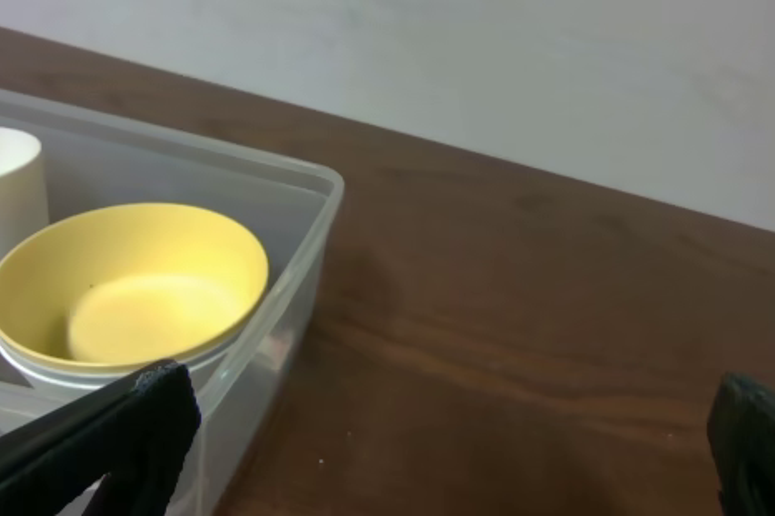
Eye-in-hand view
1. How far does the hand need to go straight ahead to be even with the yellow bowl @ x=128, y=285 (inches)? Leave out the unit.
6.7
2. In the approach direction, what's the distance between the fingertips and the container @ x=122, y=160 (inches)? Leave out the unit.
8.9
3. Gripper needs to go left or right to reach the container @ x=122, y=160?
left
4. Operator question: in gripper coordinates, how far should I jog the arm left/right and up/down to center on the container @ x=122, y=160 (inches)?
left by 7.5 / down by 1.2
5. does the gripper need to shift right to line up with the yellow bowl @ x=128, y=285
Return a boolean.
false
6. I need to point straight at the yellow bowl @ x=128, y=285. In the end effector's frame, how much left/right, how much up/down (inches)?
left by 6.6 / down by 3.2
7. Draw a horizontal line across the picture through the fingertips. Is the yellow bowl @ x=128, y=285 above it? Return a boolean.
true
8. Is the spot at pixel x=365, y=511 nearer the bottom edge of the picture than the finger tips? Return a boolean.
true
